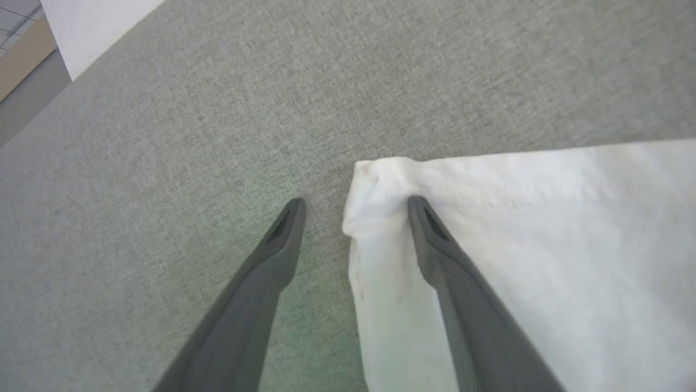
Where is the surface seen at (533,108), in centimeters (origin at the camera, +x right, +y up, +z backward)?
(7.4, 3.1, -10.3)

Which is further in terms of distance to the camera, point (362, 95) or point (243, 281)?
point (362, 95)

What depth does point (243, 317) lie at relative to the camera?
6.2 centimetres

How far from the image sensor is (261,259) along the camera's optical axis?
7.7 cm

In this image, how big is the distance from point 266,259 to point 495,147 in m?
0.10

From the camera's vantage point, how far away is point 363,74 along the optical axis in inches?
4.20

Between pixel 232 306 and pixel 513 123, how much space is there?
117 mm

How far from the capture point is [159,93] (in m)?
0.12

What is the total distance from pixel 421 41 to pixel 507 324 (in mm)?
100

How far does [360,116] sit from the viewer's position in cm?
10.8

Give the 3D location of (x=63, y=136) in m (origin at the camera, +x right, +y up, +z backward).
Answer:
(-0.136, 0.024, -0.120)

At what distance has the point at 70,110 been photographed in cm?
11.9

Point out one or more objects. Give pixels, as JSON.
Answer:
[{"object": "white box", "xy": [92, 22]}, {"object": "white cloth", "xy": [543, 244]}]

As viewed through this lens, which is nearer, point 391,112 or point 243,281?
point 243,281

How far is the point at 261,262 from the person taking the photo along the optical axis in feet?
0.25

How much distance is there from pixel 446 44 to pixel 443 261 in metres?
0.08

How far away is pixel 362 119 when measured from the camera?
10.8 centimetres
